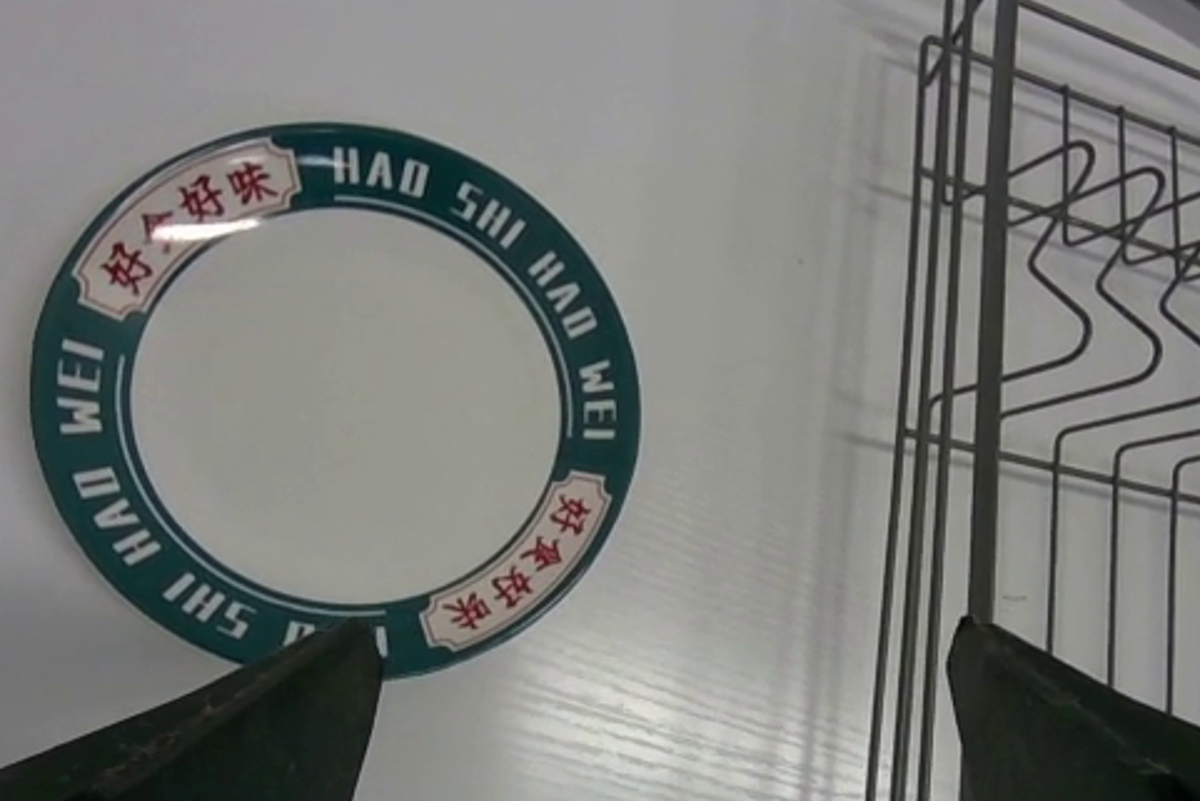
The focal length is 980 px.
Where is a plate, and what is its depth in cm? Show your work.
Position in the image: (335, 375)
Edges: (34, 368), (637, 425)
Apparent size = sqrt((637 - 34)^2 + (425 - 368)^2) = 606 px
Actual size ≈ 18.2 cm
Distance from the camera = focal length * actual size / apparent size = 980 * 18.2 / 606 = 29.4 cm
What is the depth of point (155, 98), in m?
0.31
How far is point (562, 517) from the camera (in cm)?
33.0
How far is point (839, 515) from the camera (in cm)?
37.1
